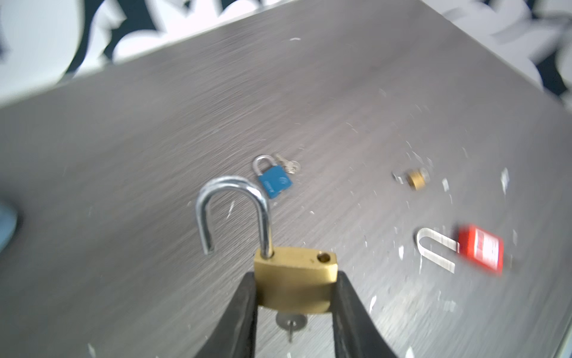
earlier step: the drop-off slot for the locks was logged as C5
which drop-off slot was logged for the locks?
the drop-off slot was logged as C5.

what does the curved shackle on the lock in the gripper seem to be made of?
it looks like shiny, silvery metal.

Compared with the point at (404, 342), is the point at (82, 99) farther from the camera?
Yes

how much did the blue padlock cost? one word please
unknown

What's the camera's distance to the dark wood-grain tabletop located at (155, 124)?
320 mm

Is the point at (225, 103) nearer to the camera than the small silver key located at (290, 322), or the other way round?
The small silver key located at (290, 322)

What's the range from the camera to the point at (325, 195)?
298 mm

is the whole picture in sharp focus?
no, the edges of the picture look quite blurry.

